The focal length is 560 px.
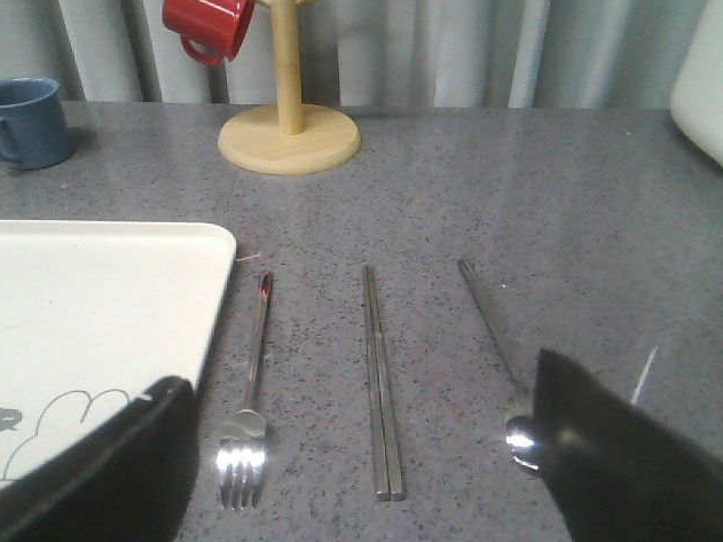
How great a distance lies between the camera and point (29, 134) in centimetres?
52.4

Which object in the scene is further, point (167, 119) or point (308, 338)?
point (167, 119)

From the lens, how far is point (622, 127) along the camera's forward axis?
64.2 cm

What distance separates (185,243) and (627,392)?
33.4cm

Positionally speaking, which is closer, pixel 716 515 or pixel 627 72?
pixel 716 515

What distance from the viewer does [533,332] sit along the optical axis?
38.6 cm

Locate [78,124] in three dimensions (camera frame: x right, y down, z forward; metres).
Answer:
(-0.312, -0.162, 0.622)

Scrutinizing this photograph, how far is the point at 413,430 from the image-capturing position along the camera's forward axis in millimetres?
324

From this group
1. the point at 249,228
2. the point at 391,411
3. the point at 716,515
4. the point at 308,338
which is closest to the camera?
the point at 716,515

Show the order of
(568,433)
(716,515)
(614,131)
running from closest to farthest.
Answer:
(716,515) < (568,433) < (614,131)

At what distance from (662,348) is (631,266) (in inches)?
3.45

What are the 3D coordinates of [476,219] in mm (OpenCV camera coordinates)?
(100, -45, 492)

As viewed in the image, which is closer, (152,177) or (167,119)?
(152,177)

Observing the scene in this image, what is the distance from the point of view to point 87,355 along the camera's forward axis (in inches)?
14.18

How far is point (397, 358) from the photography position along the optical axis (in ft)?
1.198

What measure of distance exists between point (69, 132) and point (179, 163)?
117mm

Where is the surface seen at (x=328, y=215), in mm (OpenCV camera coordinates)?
(-29, -48, 492)

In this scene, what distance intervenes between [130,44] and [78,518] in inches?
27.85

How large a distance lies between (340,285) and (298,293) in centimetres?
3.2

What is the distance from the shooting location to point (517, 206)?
510mm

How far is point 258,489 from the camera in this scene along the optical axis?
0.294m

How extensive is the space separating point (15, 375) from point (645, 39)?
71.7 centimetres

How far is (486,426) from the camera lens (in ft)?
1.070
